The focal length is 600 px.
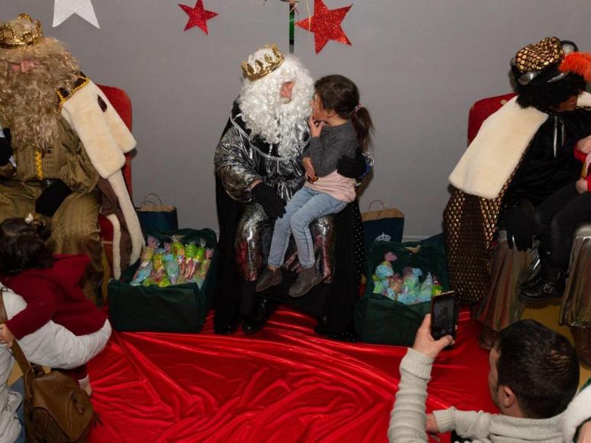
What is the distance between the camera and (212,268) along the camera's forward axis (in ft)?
12.7

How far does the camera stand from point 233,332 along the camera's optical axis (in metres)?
3.77

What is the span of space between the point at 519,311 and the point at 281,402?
4.98 feet

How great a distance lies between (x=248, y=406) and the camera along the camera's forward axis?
10.5ft

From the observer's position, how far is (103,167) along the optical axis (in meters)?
3.65

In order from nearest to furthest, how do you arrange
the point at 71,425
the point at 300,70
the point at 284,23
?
the point at 71,425
the point at 300,70
the point at 284,23

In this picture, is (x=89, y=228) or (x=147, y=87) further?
(x=147, y=87)

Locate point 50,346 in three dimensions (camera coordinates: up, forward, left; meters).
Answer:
(-0.55, 2.61, 1.07)

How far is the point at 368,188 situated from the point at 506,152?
4.85ft

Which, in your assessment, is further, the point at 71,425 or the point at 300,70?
the point at 300,70

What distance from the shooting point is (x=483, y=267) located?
3585 mm

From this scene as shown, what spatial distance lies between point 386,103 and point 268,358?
82.0 inches

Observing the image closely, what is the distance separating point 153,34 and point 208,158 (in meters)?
0.99

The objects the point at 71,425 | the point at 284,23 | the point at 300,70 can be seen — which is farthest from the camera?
the point at 284,23

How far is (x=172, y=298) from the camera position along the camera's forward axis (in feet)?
11.8

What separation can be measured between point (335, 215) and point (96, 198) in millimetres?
1523

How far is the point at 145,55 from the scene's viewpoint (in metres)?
4.28

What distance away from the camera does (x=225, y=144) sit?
3536 millimetres

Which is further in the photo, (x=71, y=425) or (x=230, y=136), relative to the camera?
(x=230, y=136)

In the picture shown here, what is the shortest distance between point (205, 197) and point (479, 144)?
2238 mm

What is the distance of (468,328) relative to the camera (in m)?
3.86

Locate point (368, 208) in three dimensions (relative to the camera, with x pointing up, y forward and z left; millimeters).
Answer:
(103, 4858, -598)

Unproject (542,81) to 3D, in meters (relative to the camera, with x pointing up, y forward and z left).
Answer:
(0.76, 3.27, -1.35)
